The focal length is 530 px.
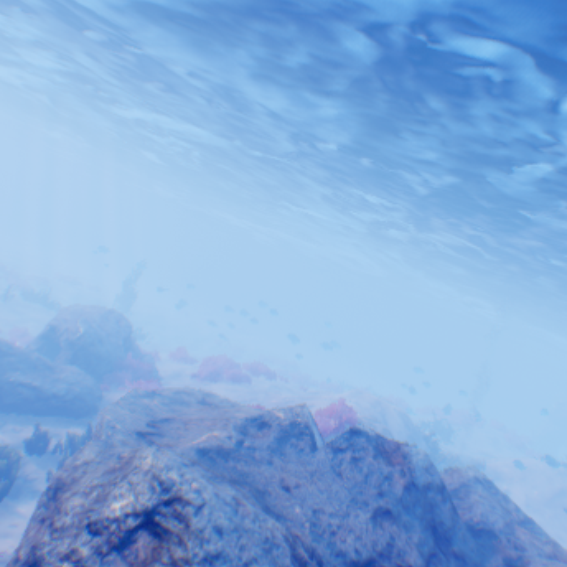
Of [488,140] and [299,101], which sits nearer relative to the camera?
[488,140]

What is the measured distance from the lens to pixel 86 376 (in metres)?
17.5

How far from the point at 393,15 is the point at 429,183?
12.0 m

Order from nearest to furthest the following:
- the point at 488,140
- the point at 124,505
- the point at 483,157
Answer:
the point at 124,505 → the point at 488,140 → the point at 483,157

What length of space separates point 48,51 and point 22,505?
898 inches

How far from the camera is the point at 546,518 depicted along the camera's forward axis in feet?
71.4

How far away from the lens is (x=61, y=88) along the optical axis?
3377cm

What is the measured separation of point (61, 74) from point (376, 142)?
2032 cm

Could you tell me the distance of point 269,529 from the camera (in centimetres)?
627

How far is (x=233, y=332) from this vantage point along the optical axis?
199 feet

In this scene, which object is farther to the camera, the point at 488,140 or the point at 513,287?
the point at 513,287

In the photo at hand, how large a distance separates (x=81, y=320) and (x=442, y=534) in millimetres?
15279

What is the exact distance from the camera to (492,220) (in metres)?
24.2

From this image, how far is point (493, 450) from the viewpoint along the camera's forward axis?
3410 cm

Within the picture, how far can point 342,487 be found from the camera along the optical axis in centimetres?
852

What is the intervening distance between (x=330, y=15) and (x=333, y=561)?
458 inches

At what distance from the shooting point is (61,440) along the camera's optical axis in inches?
592

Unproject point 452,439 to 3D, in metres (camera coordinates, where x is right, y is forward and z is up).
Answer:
(10.77, 33.70, -9.53)

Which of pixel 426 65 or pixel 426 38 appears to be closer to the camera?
pixel 426 38

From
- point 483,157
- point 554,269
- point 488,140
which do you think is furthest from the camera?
point 554,269

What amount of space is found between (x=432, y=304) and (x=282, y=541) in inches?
2936

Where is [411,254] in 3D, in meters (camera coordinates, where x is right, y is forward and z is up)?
(10.69, 42.69, 2.58)

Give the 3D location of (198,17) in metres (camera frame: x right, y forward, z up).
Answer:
(-2.59, 15.76, 8.33)
